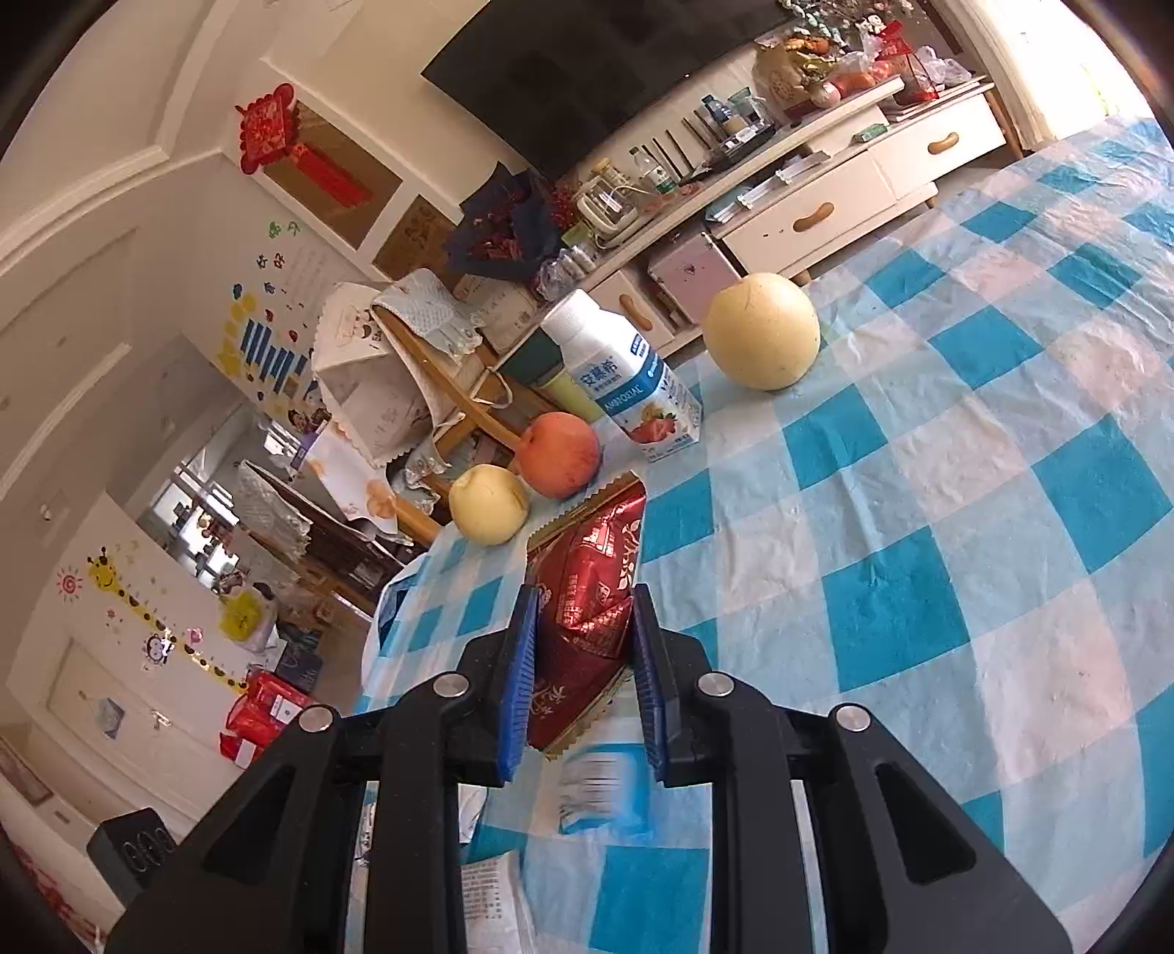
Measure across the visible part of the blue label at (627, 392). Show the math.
Physical size ≈ 5.6 cm
Opposite edges: (606, 413), (662, 360)
Apparent size = sqrt((662 - 606)^2 + (413 - 360)^2) = 77 px
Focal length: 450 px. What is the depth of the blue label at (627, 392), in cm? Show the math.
Depth = focal length * physical size / apparent size = 450 * 5.6 / 77 = 32.7 cm
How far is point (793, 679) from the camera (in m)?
0.161
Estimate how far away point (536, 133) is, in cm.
117.5
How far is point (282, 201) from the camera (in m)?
1.416
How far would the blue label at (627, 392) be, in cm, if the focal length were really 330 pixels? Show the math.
Depth = focal length * physical size / apparent size = 330 * 5.6 / 77 = 24.0 cm
